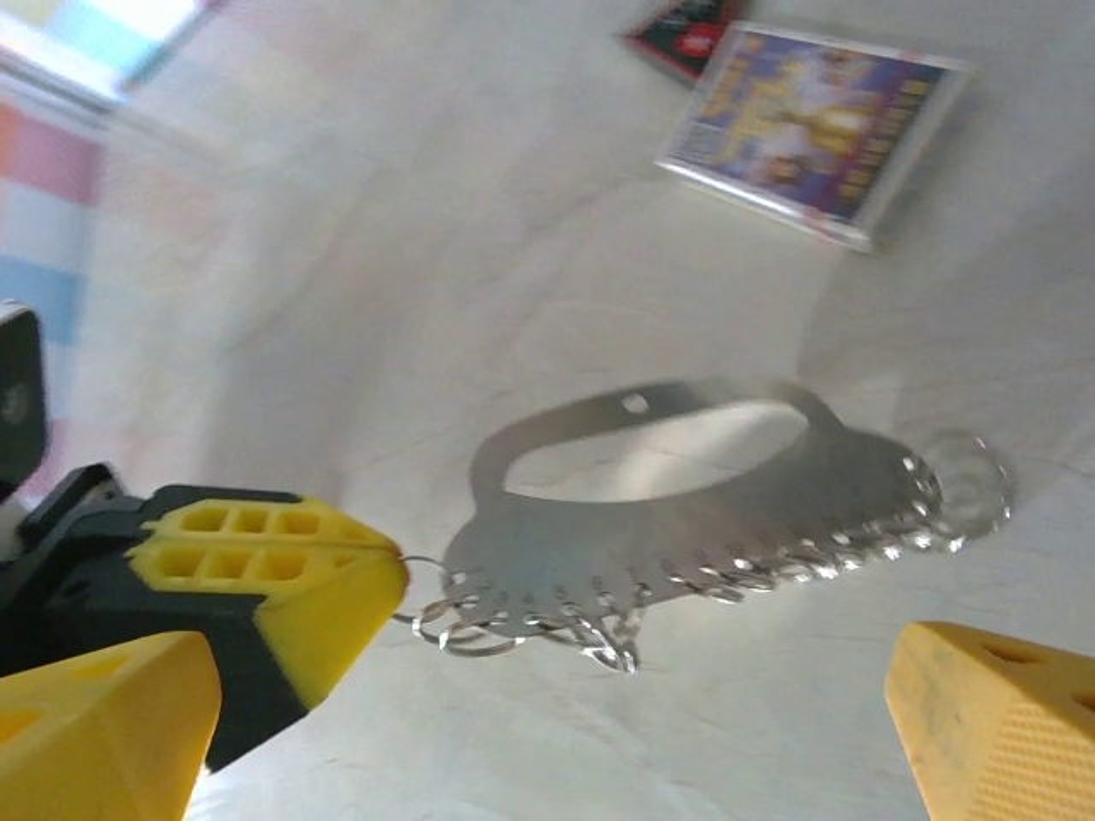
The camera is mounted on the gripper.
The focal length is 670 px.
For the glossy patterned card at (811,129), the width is 0.061 m.
